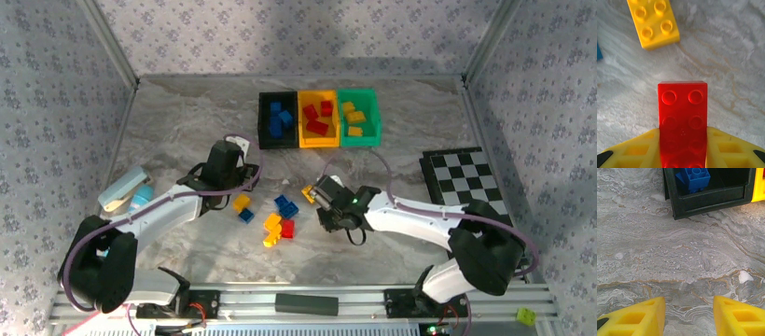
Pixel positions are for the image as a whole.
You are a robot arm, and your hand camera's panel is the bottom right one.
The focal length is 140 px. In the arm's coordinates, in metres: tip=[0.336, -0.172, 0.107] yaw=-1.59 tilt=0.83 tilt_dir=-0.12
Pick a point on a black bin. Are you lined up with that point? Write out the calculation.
Black bin: at (712, 197)
Going straight down, the gripper lands at: (681, 304)
Gap right in the image ~ 0.039 m
Gap up in the image ~ 0.137 m
Image right, in the arm's axes = (cos(yaw), sin(yaw)) = (cos(-1.59), sin(-1.59)) = (-0.019, -1.000)
Image up, in the arm's axes = (-sin(yaw), cos(yaw)) = (1.000, -0.019)
Move = gap right * image right + gap up * image up = 0.039 * (-0.019, -1.000) + 0.137 * (1.000, -0.019) = (0.136, -0.042) m
Target = tip + move = (0.336, -0.172) + (0.136, -0.042) = (0.472, -0.214) m
Distance to move = sqrt(0.136**2 + (-0.042)**2) = 0.142 m
Lined up (within 0.02 m)? 0.142 >= 0.02, so no
